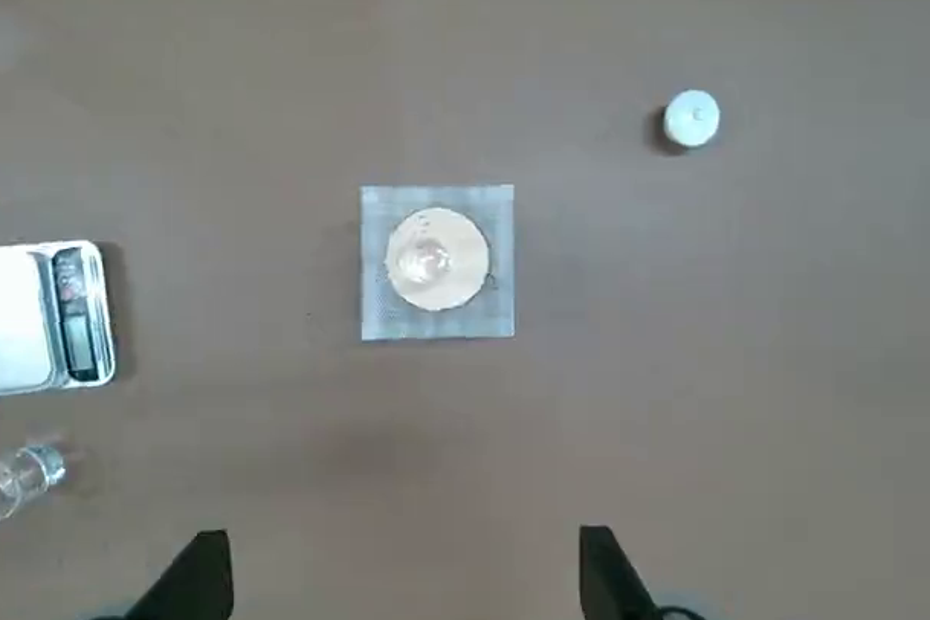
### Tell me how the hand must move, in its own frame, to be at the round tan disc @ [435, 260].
0.001 m to the right, 0.068 m up, 0.337 m forward

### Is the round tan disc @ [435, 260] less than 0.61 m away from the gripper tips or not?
Yes

